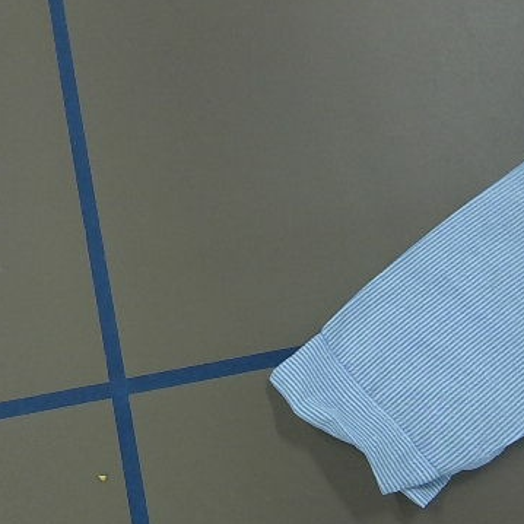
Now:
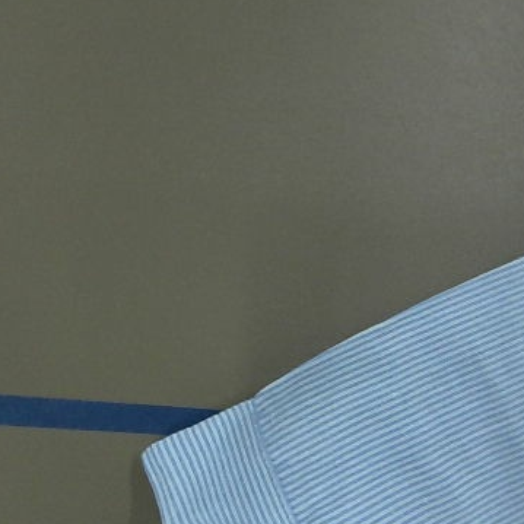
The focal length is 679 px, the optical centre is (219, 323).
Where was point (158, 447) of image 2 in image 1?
[277, 371]
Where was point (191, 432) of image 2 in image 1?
[292, 358]
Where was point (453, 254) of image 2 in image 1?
[413, 222]
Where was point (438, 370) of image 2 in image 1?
[424, 288]
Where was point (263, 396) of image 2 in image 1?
[326, 329]
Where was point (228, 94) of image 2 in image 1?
[258, 174]
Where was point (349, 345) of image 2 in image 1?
[367, 289]
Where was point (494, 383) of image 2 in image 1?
[459, 286]
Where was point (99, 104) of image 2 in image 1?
[191, 202]
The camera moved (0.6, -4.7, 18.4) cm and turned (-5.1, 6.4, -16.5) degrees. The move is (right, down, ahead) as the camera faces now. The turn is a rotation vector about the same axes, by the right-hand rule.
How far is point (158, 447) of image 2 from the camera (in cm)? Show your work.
Match in image 1: (277, 371)
Lens distortion: small
With the camera's turn undone = (277, 371) rotated by (5.1, -6.4, 16.5) degrees = (195, 315)
Parallax in y = 315 − 447 = -132 px
Pixels from centre = 315 − 323 = -8 px
Depth = (focal length × move down − pixels from centre × move ahead) / parallax = (679 × (-4.7) − (-8) × 18.4) / (-132) = (-3191.3 − (-147.2)) / (-132) = -3044.1 / (-132) = 23.1 cm
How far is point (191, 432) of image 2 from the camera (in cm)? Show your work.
Match in image 1: (292, 358)
Lens distortion: small
With the camera's turn undone = (292, 358) rotated by (5.1, -6.4, 16.5) degrees = (213, 307)
Parallax in y = 307 − 432 = -125 px
Pixels from centre = 307 − 323 = -16 px
Depth = (focal length × move down − pixels from centre × move ahead) / parallax = (679 × (-4.7) − (-16) × 18.4) / (-125) = (-3191.3 − (-294.4)) / (-125) = -2896.9 / (-125) = 23.2 cm
